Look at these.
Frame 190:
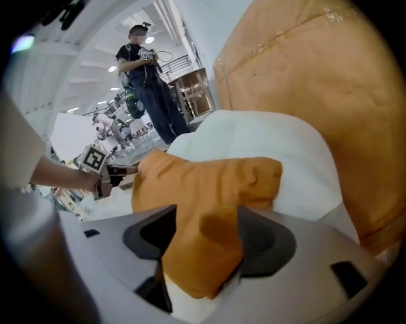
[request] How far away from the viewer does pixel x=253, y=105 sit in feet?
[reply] 1.8
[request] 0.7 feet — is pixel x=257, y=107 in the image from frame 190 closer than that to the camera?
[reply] No.
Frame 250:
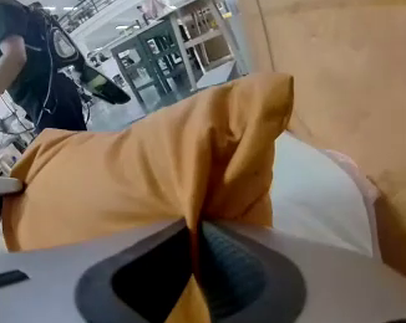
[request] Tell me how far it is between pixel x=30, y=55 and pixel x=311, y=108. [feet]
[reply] 4.3
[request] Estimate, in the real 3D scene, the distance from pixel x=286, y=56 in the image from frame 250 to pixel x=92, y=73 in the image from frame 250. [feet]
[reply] 3.5
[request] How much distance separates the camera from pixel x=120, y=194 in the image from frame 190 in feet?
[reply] 4.0
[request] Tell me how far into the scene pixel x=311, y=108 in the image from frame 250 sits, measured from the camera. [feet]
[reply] 2.5
